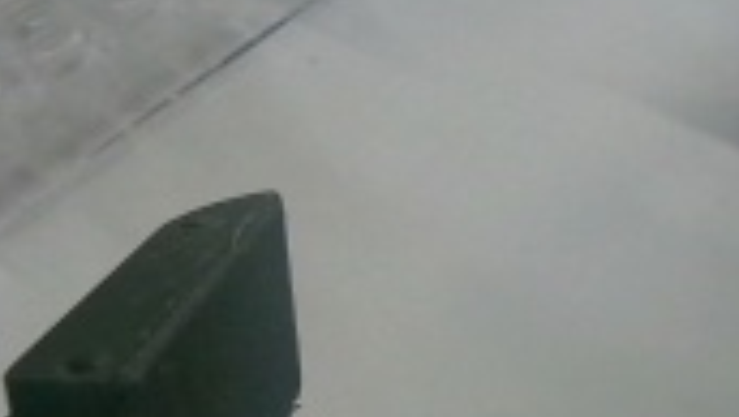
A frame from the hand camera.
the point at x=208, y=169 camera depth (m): 0.258
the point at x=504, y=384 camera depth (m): 0.194
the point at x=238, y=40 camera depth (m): 0.293
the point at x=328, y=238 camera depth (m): 0.233
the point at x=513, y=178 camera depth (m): 0.234
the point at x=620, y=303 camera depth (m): 0.201
